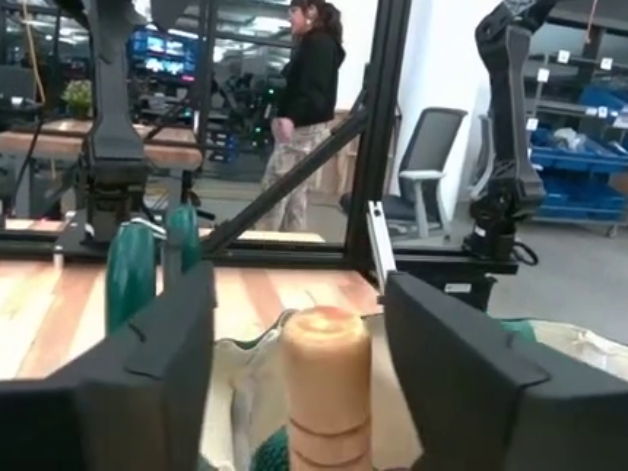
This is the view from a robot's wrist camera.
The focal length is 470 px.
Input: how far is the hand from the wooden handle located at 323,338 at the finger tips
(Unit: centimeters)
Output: It measures 1.9cm.
